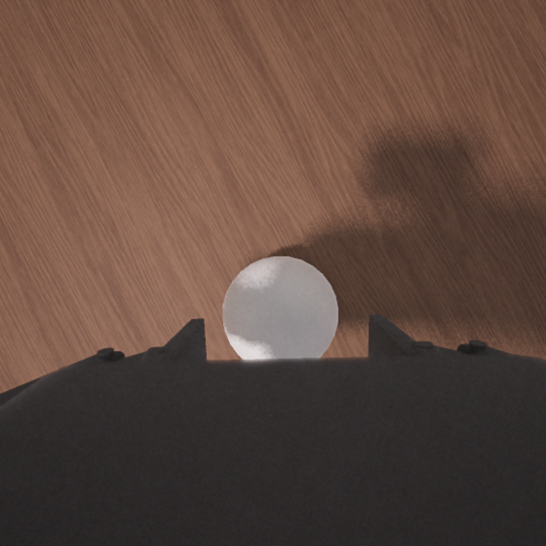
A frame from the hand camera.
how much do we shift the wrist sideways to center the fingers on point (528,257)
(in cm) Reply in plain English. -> Taken left-right from the claw, point (528,257) is located 16.7 cm right.
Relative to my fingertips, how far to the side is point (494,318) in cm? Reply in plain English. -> Laterally, point (494,318) lies away from the gripper tips by 14.4 cm right.
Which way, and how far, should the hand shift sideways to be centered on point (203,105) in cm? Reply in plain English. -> Centering the tool tip on point (203,105) calls for a sideways translation of 5.5 cm left.
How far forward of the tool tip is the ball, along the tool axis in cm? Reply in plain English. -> To be level with the ball, the gripper must still advance 2.2 cm.
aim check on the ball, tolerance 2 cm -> yes
